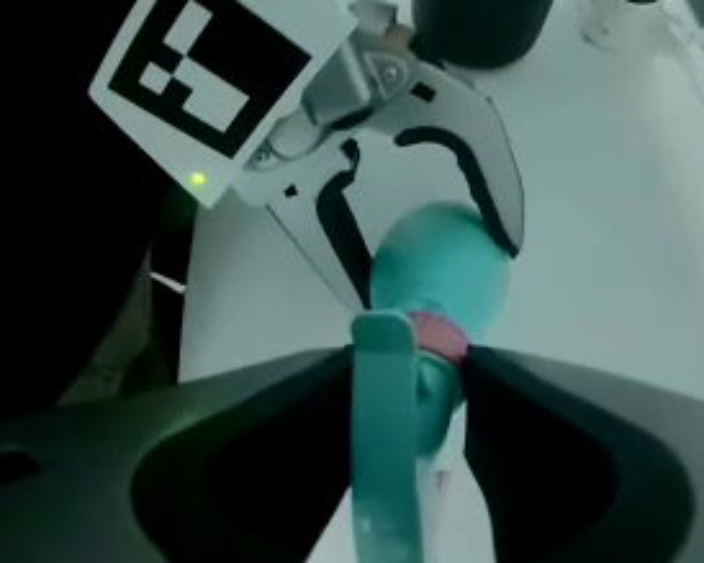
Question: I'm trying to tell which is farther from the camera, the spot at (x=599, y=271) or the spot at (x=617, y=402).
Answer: spot at (x=599, y=271)

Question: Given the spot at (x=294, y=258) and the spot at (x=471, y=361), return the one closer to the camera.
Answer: spot at (x=471, y=361)

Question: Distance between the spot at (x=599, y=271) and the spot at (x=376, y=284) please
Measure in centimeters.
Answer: 20.7

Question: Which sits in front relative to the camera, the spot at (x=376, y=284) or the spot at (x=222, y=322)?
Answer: spot at (x=376, y=284)

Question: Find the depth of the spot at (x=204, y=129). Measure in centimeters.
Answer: 12.6

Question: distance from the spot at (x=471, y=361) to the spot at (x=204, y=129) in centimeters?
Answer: 11.4

